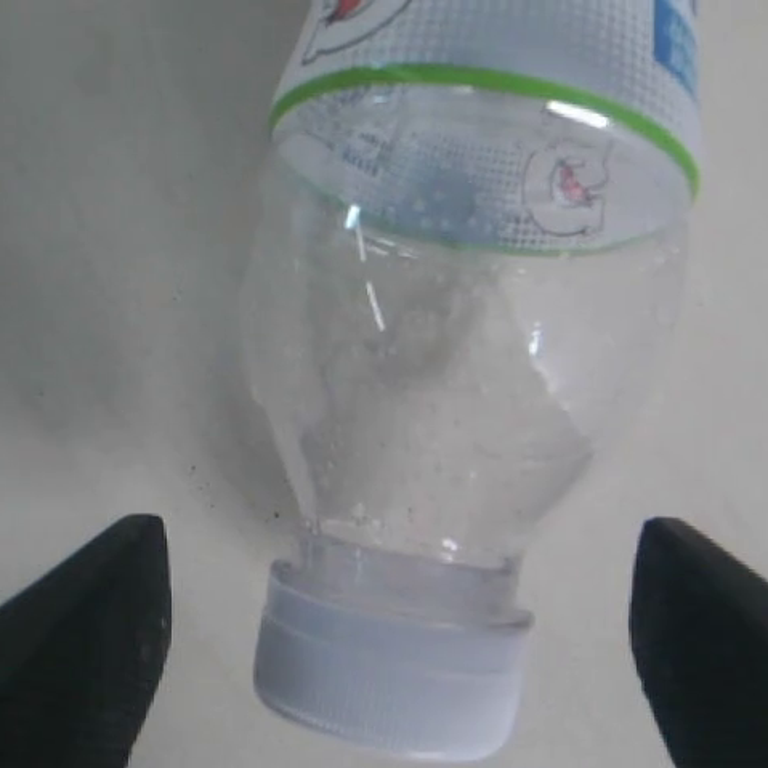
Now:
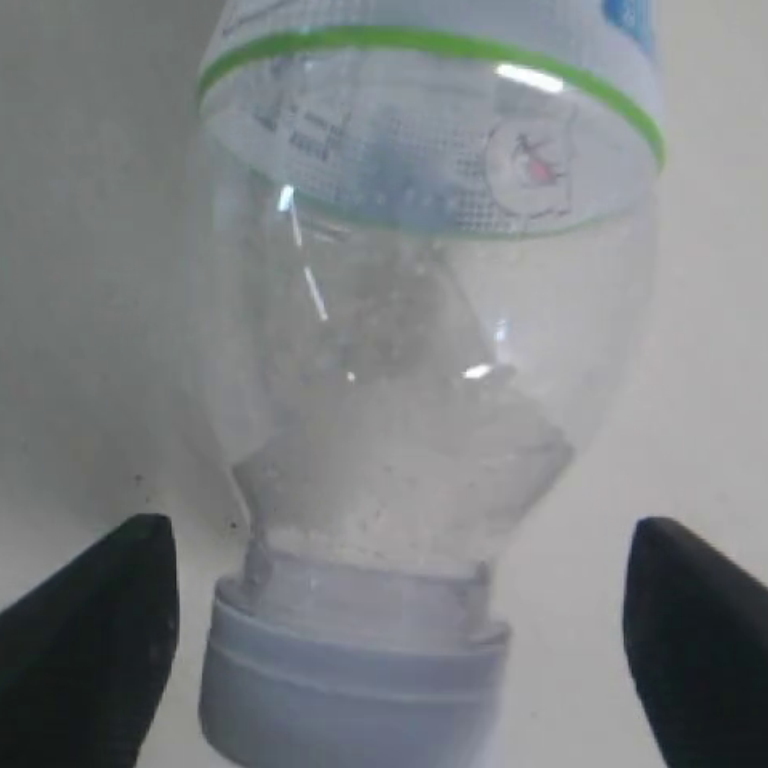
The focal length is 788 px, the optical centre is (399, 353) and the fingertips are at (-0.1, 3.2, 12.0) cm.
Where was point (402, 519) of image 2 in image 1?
[441, 512]
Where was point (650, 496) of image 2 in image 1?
[663, 500]
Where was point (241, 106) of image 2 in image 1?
[313, 133]
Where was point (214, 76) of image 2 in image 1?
[289, 103]
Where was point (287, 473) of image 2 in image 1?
[340, 466]
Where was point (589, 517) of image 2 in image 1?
[608, 519]
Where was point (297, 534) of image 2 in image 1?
[347, 522]
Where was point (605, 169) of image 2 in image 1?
[639, 194]
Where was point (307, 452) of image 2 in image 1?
[358, 450]
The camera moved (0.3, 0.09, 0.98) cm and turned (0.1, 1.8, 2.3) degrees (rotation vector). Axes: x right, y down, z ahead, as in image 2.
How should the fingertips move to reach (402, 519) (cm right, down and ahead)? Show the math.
Same point in image 1: (441, 512)
Lens distortion: small
Corrected for the turn = (441, 512) rotated by (-0.1, -1.8, -2.3) degrees = (423, 512)
Parallax in x = 423 - 402 = 21 px
Pixels from centre = 423 - 399 = 24 px
Depth = (focal length · move right - pixels from centre · move ahead) / parallax = (788 · 0.3 - 24 · 0.98) / 21 = (236.4 - 23.52) / 21 = 212.88 / 21 = 10.1 cm
Right of the camera = (x - centre x) · depth / focal length = (402 - 399) · 10.1 / 788 = 0.0 cm
Down from the camera = (y - centre y) · depth / focal length = (519 - 353) · 10.1 / 788 = 2.1 cm
Offset = (right, down, depth) - fingertips = (0.0, 2.1, 10.1) - (-0.1, 3.2, 12.0) = (0.1, -1.1, -1.9) cm
Is that point where the fingertips would close? maybe
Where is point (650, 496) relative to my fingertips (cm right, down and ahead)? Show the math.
Same point in image 1: (663, 500)
Lens distortion: small
Corrected for the turn = (663, 500) rotated by (-0.1, -1.8, -2.3) degrees = (641, 490)
Parallax in x = 641 - 650 = -9 px, too small to triangulate
Depth ≈ 16.4 cm
Right of the camera = (x - centre x) · depth / focal length = (650 - 399) · 16.4 / 788 = 5.2 cm
Down from the camera = (y - centre y) · depth / focal length = (496 - 353) · 16.4 / 788 = 3.0 cm
Offset = (right, down, depth) - fingertips = (5.2, 3.0, 16.4) - (-0.1, 3.2, 12.0) = (5.3, -0.2, 4.4) cm
Is that point where the fingertips would close? no
